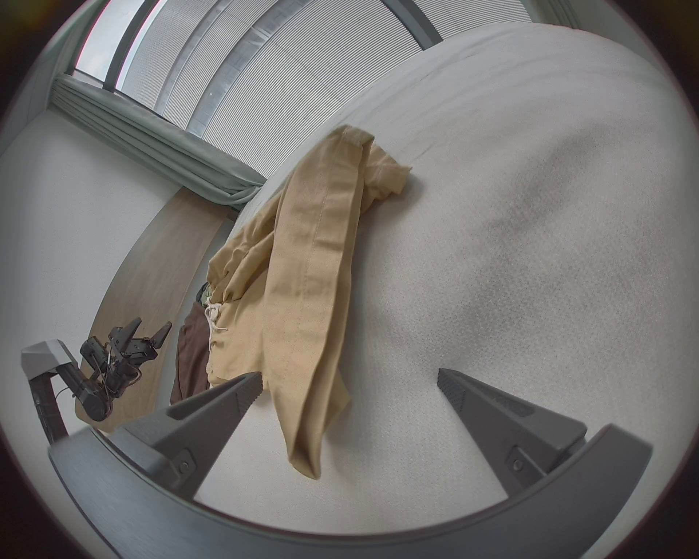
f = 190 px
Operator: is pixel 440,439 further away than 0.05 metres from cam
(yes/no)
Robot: Yes.
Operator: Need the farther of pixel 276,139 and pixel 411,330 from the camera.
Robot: Pixel 276,139.
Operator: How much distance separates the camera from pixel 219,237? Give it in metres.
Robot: 1.058 metres.
